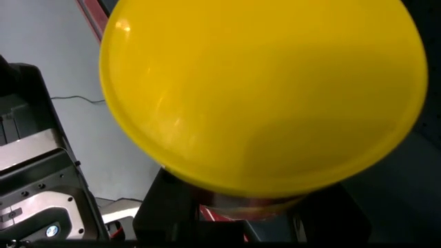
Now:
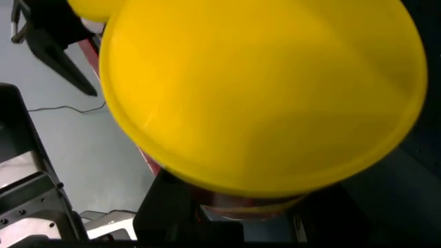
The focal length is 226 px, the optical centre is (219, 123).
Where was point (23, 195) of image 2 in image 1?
[43, 170]
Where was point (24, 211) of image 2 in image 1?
[44, 185]
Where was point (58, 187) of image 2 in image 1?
[75, 165]
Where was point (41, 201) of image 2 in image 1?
[60, 177]
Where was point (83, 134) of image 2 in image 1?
[93, 124]
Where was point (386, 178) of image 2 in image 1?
[407, 162]
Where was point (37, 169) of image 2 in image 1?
[57, 146]
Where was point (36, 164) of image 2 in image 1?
[55, 141]
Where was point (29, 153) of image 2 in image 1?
[50, 130]
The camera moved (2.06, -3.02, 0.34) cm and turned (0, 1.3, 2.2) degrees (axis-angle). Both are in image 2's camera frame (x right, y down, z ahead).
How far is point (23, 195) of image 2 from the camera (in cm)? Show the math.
In image 1: (43, 170)
Lens distortion: small
With the camera's turn undone = (43, 170) rotated by (0, -1.3, -2.2) degrees = (37, 178)
Parallax in y = 178 - 195 = -17 px
Pixels from centre = 178 - 123 = 55 px
Depth = (focal length * move down - pixels from centre * move ahead) / parallax = (226 * (-3.02) - 55 * 0.34) / (-17) = (-682.52 - 18.7) / (-17) = -701.22 / (-17) = 41.2 cm
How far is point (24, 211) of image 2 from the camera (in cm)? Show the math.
In image 1: (44, 185)
Lens distortion: small
With the camera's turn undone = (44, 185) rotated by (0, -1.3, -2.2) degrees = (38, 193)
Parallax in y = 193 - 211 = -18 px
Pixels from centre = 193 - 123 = 70 px
Depth = (focal length * move down - pixels from centre * move ahead) / parallax = (226 * (-3.02) - 70 * 0.34) / (-18) = (-682.52 - 23.8) / (-18) = -706.32 / (-18) = 39.2 cm
